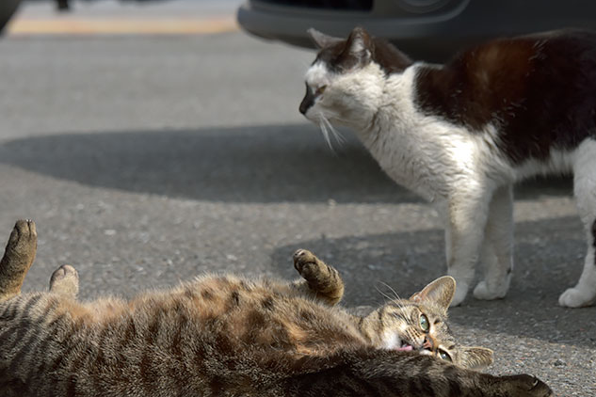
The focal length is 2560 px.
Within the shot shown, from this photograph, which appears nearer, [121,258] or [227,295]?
[227,295]

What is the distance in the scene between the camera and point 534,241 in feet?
35.6

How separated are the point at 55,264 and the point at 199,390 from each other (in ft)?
12.4

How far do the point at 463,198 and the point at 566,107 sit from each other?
57 cm

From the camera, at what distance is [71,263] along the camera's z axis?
10.1 metres

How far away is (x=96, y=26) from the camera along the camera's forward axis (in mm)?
25975

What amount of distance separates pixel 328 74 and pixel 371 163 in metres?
4.78

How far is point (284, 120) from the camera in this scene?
17.1 metres

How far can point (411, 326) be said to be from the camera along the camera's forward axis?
7.23 meters

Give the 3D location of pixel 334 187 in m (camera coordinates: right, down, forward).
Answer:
(0.19, -0.05, 13.00)

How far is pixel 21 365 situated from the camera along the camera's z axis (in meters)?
6.53

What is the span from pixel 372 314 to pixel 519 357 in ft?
2.06

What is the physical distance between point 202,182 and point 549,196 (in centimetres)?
186

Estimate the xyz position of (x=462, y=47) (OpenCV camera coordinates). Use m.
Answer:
(0.74, -0.68, 11.53)

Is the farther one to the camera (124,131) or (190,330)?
(124,131)

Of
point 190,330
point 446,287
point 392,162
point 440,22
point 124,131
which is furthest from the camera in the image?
point 124,131

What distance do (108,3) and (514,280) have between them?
21.0 metres

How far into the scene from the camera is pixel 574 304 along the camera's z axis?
8876 mm

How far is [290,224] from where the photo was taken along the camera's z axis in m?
11.5

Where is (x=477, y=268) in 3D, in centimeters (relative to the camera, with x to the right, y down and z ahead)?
(72, 28, 1032)

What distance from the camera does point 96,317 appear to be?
22.2ft

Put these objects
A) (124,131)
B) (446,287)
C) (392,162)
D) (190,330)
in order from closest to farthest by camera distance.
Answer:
1. (190,330)
2. (446,287)
3. (392,162)
4. (124,131)

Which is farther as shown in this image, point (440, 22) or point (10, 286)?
point (440, 22)
